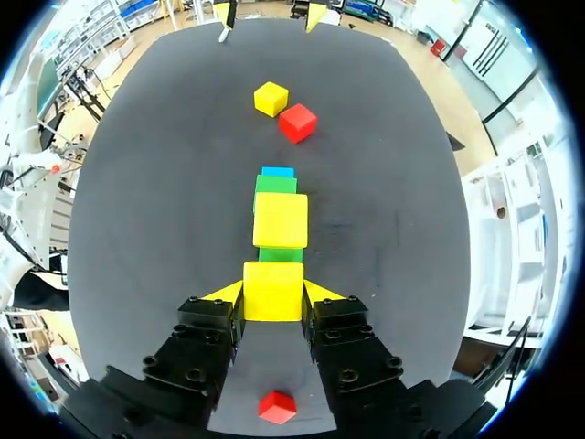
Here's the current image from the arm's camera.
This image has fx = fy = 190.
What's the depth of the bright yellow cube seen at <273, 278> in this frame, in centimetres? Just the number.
10.4
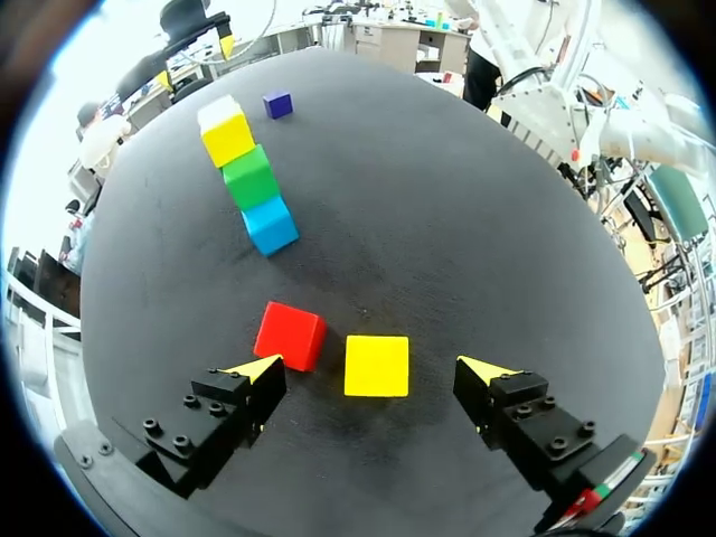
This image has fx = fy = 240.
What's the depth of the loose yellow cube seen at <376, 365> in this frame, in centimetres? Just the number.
11.1
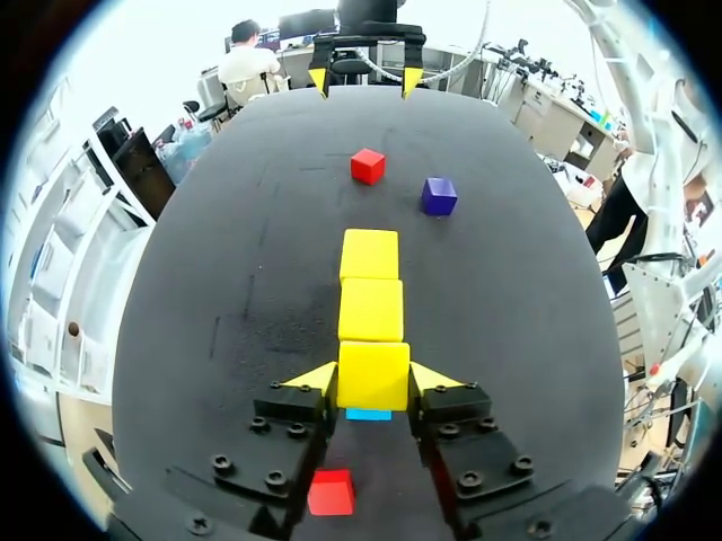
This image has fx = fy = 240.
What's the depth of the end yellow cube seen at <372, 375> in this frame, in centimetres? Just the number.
9.2
